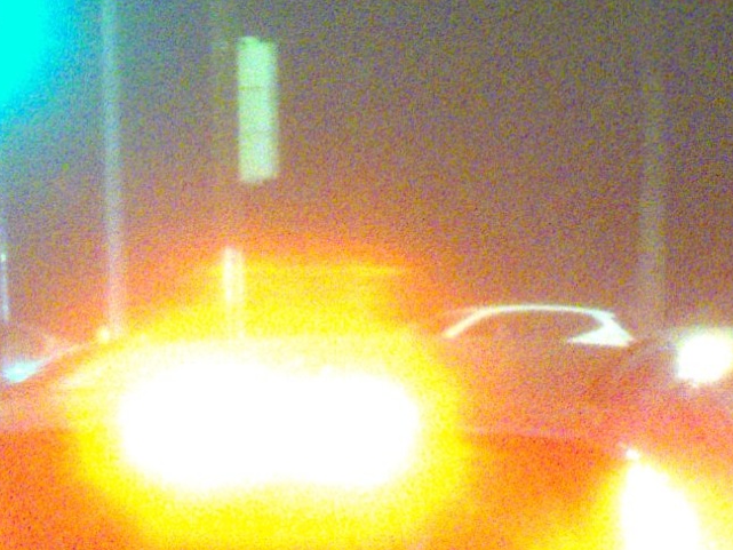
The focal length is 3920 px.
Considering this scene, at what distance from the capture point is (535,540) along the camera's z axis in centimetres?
689

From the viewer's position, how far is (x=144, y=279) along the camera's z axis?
1242 inches

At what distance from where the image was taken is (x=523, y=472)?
6.06 metres

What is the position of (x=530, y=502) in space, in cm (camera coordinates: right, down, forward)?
(26, 35, 613)

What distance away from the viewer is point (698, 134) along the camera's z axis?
52659 mm

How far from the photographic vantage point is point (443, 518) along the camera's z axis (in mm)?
6000

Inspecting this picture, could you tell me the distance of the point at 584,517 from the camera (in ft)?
19.8

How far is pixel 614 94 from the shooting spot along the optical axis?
5130 centimetres

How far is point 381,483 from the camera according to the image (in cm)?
603

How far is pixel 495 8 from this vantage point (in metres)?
52.7
